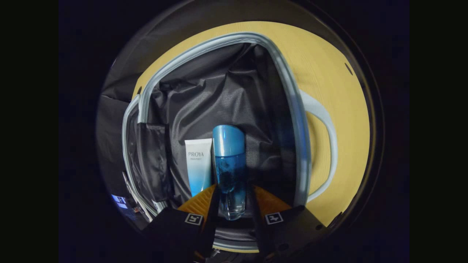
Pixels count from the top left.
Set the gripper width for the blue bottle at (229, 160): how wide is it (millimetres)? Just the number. 36
